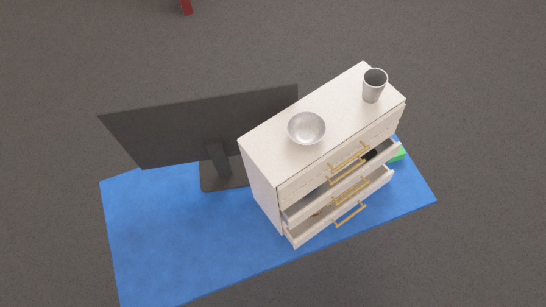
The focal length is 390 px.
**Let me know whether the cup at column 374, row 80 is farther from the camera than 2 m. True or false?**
false

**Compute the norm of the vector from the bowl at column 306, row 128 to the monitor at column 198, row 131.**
0.4 m

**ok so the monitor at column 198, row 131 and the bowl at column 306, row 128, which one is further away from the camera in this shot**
the monitor

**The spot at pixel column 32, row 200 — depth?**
2.4 m

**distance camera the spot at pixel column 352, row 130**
1.1 m

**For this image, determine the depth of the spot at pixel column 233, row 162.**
1.6 m

